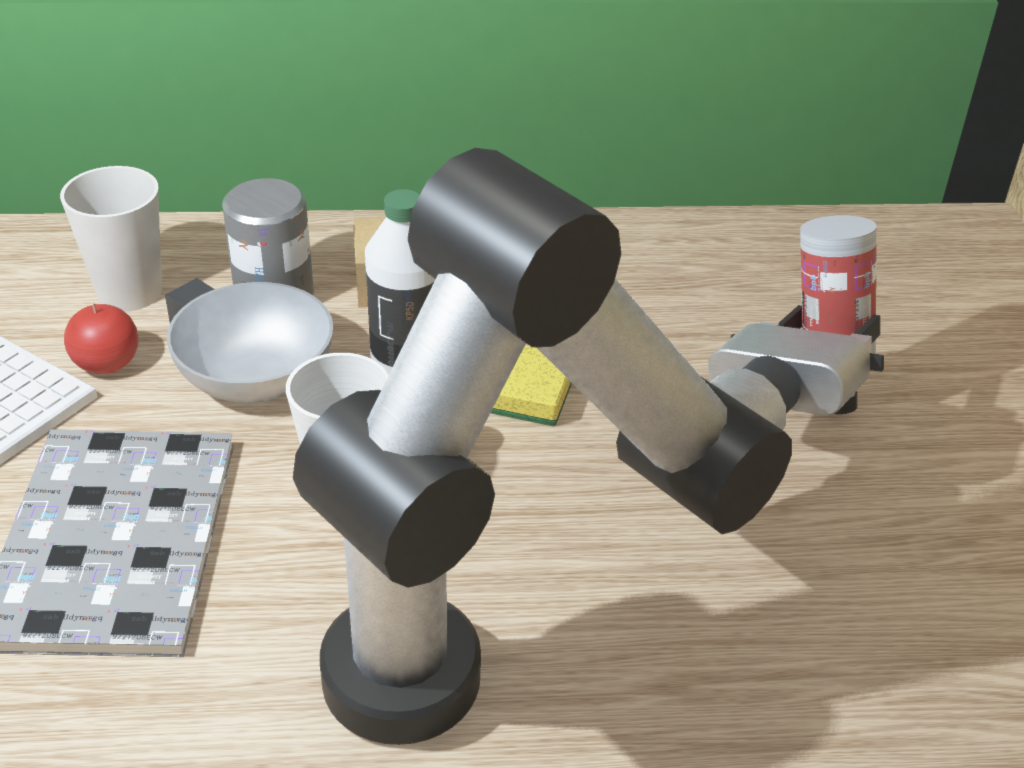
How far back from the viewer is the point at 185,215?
134.1 centimetres

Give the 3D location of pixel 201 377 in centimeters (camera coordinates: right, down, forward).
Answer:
(-25.4, -0.5, 107.1)

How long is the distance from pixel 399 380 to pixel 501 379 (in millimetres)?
58

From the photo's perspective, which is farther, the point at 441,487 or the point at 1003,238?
the point at 1003,238

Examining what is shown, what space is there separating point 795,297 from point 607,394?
20.00 inches

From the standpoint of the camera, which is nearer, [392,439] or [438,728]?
[392,439]

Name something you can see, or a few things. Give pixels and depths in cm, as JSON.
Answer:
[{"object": "bowl", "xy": [248, 339], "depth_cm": 117.7}, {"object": "cup", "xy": [119, 237], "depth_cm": 115.3}]

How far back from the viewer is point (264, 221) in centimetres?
114.3

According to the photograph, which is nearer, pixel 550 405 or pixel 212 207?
pixel 550 405

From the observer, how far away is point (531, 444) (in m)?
1.094

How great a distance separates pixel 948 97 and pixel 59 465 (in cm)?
108.8

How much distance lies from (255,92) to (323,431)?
32.17 inches

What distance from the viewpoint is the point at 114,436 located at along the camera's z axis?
1067 mm

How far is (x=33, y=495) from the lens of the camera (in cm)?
101.3

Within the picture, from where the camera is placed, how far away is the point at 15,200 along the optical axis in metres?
1.552

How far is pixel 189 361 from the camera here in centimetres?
113.3

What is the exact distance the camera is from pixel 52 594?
93.9 cm

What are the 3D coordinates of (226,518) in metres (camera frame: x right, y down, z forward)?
(-0.222, 0.105, 1.019)
